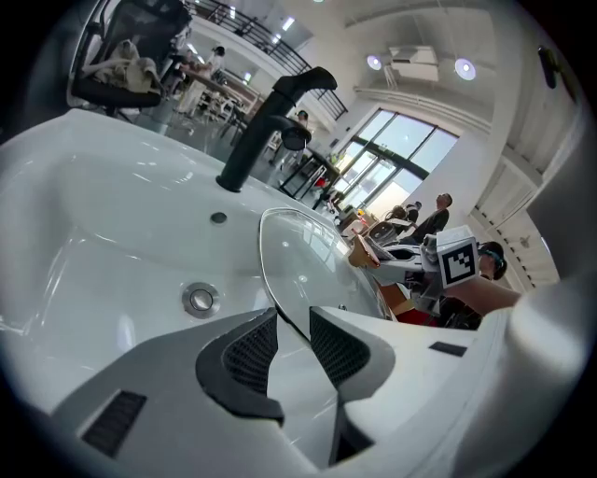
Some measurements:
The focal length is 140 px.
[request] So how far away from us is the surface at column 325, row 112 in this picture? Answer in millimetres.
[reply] Its depth is about 4350 millimetres.
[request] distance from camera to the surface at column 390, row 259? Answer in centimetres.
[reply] That's 22.4 centimetres.
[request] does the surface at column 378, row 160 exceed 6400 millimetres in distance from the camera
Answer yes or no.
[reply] No
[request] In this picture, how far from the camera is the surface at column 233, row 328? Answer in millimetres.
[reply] It's about 69 millimetres away.
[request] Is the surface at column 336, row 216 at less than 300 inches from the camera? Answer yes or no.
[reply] Yes
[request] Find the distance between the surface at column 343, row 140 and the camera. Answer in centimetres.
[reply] The camera is 443.1 centimetres from the surface at column 343, row 140.
